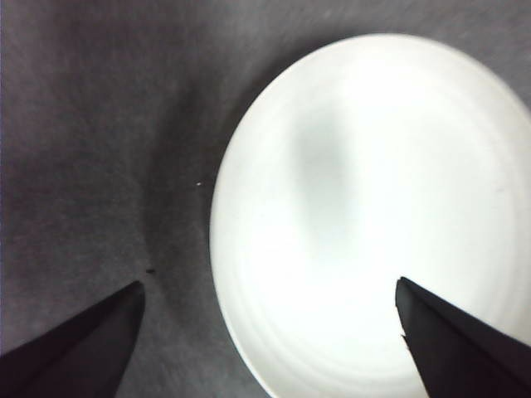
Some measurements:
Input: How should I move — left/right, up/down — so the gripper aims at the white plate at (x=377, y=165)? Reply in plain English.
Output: Needs 5.9 cm to the right and 1.4 cm up to point at the white plate.
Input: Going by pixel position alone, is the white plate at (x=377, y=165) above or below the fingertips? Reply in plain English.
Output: In the camera image, the white plate at (x=377, y=165) is above the fingertips.
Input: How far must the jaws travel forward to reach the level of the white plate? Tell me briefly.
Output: 10.3 cm more.
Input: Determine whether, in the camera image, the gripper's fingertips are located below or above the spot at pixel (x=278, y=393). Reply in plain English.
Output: The gripper's fingertips appear above the spot at pixel (x=278, y=393) in the camera image.
